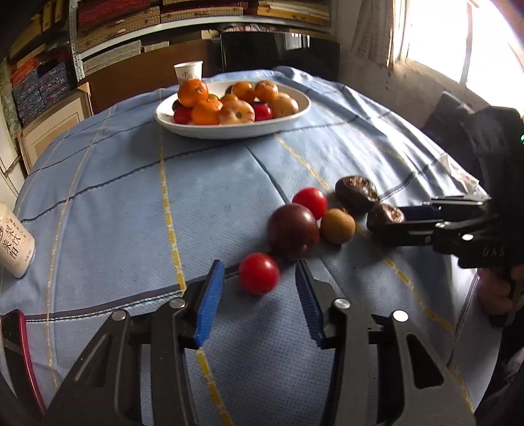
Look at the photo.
If a plate must go to the left of both the dark purple plum and the paper cup in the image, which one must it go beside, the dark purple plum or the paper cup?
the paper cup
If the image's left-right axis were reversed, which side of the paper cup would the tan round fruit at (337,225) be on: left or right?
left
Suppose you skip the dark purple plum except when it is farther from the camera than the paper cup. Do you skip the dark purple plum?
yes
A robot must reject the incorrect claim about distance to the camera. Which does it reject: the paper cup is nearer or the small red tomato at (258,274) is nearer?
the paper cup is nearer
If a banner gradually covered the image from the bottom up, which of the paper cup or the dark purple plum would be hidden first?
the dark purple plum
Consider two statements: the small red tomato at (258,274) is to the right of the tan round fruit at (337,225), and the small red tomato at (258,274) is to the left of the tan round fruit at (337,225). Which statement fails, the second claim or the first claim?
the first claim
